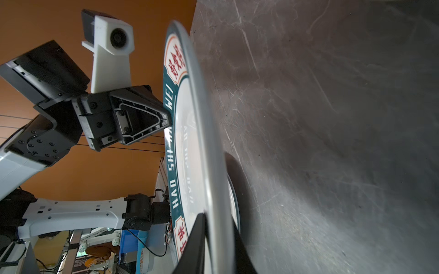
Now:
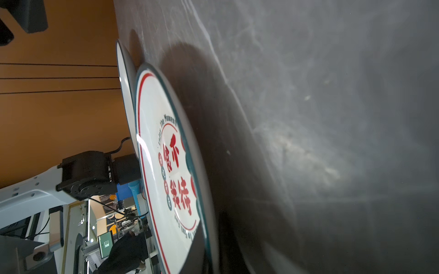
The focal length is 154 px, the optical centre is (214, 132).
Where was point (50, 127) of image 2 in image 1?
[104, 172]
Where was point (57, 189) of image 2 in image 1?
[123, 216]
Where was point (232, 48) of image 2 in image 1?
[246, 163]
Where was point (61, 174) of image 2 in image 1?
[126, 206]
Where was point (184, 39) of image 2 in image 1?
[229, 152]
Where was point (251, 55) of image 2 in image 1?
[250, 167]
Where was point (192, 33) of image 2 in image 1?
[233, 153]
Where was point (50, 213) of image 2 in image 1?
[69, 249]
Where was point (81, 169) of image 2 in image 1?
[136, 205]
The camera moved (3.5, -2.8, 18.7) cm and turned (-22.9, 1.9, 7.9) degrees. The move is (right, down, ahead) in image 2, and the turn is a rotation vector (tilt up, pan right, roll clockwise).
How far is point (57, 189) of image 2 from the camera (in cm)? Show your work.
In image 1: (123, 216)
Lens distortion: small, but non-square pixels can throw off triangulation
Depth ≈ 27.6 cm
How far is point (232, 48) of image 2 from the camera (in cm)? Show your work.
In image 1: (246, 163)
Lens distortion: small, but non-square pixels can throw off triangulation
Depth ≈ 6.7 cm
